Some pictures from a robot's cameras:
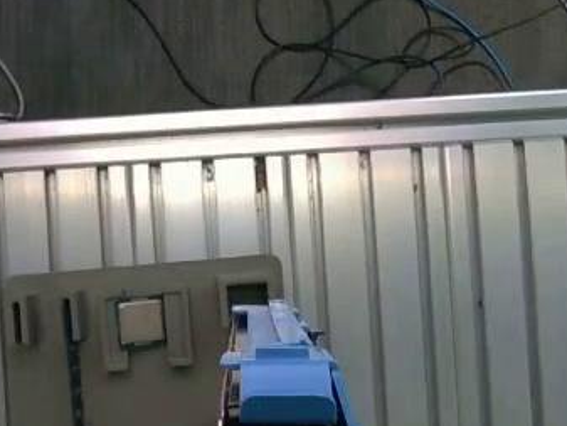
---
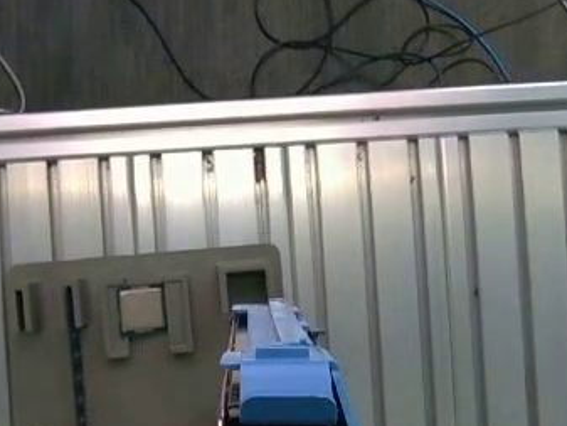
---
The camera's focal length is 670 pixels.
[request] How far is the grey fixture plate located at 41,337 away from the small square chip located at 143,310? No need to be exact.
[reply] 0.08 m
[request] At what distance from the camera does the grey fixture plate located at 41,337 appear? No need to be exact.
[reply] Close to 0.49 m.
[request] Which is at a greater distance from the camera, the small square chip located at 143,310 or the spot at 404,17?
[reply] The spot at 404,17 is further away.
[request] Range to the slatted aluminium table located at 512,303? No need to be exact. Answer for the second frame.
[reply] Roughly 0.53 m.
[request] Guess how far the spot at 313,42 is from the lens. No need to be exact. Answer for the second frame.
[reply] 1.39 m, roughly.
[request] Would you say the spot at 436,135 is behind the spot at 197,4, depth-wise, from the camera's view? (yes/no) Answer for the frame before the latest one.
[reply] no
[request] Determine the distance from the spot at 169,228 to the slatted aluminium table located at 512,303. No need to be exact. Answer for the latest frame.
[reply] I'd say 0.27 m.
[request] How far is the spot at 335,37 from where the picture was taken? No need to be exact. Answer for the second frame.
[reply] Somewhere near 1.40 m.
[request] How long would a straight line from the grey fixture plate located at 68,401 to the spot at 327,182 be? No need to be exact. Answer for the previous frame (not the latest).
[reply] It comes to 0.25 m.
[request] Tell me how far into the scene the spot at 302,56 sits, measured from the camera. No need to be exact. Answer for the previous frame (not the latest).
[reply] Depth: 1.38 m.
